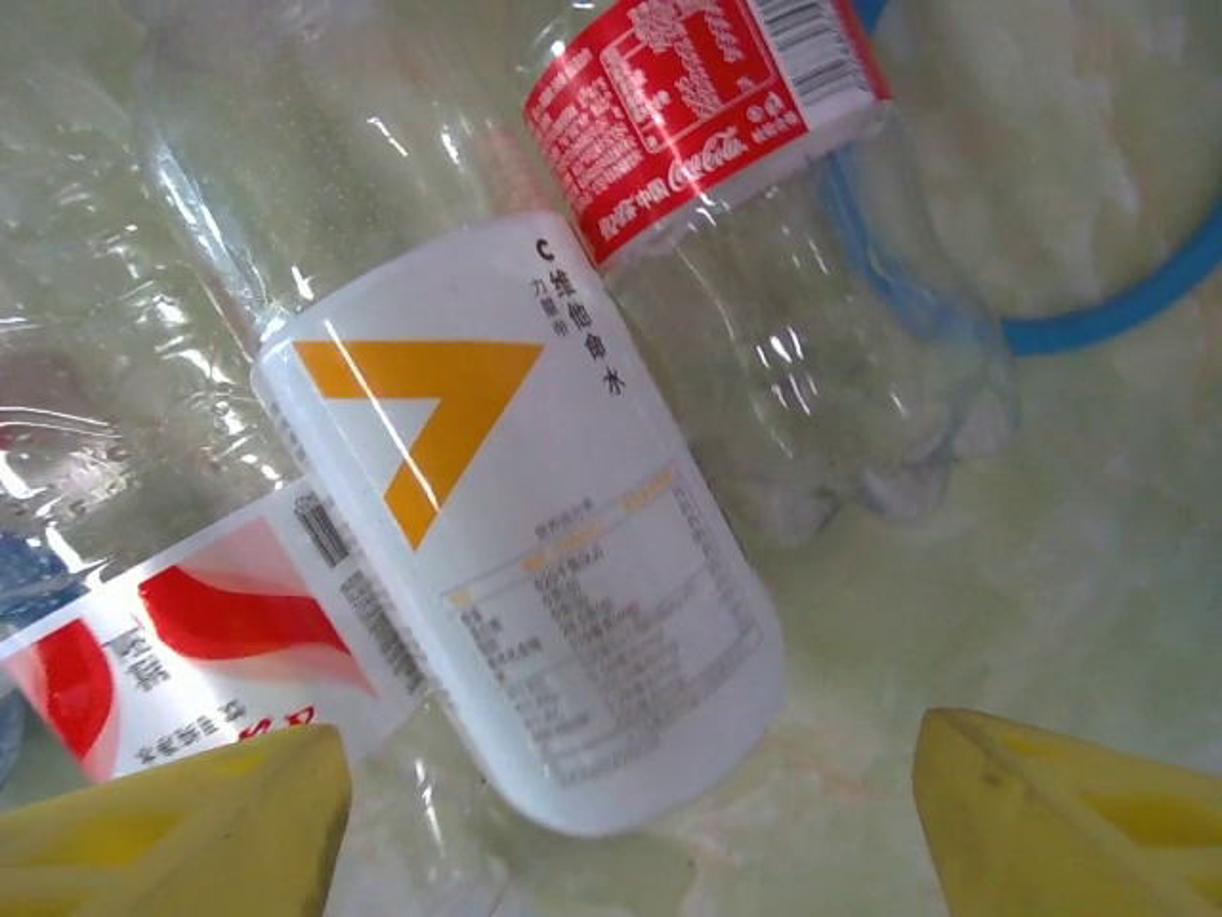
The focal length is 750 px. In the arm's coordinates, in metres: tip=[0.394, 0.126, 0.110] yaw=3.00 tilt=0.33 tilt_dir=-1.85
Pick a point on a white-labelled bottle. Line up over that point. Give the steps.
White-labelled bottle: at (535, 572)
Where the gripper would land: (620, 666)
Error right in the picture ≈ -0.013 m
Error up in the picture ≈ 0.016 m
Picture right, in the arm's axes = (cos(yaw), sin(yaw)) = (cos(3.00), sin(3.00)) = (-0.990, 0.141)
Picture up, in the arm's axes = (-sin(yaw), cos(yaw)) = (-0.141, -0.990)
Move = error right × picture right + error up × picture up = -0.013 × (-0.990, 0.141) + 0.016 × (-0.141, -0.990) = (0.011, -0.018) m
Goal = tip + move = (0.394, 0.126) + (0.011, -0.018) = (0.405, 0.108) m
Distance to move = √(0.011² + (-0.018)²) = 0.021 m
Lined up to begin with (within 0.02 m)? 0.021 ≥ 0.02, so no
